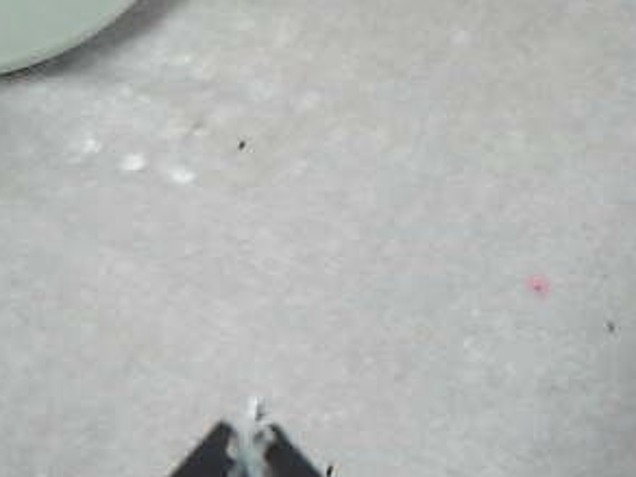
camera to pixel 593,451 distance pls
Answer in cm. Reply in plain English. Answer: From the viewpoint of this photo, pixel 593,451 is 44.5 cm away.
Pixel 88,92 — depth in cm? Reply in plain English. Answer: Pixel 88,92 sits 49.5 cm from the camera.
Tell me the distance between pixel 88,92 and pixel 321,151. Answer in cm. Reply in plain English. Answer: Between pixel 88,92 and pixel 321,151, the distance is 12.3 cm.
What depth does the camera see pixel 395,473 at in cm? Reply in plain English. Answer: In camera coordinates, pixel 395,473 has a depth of 43.4 cm.
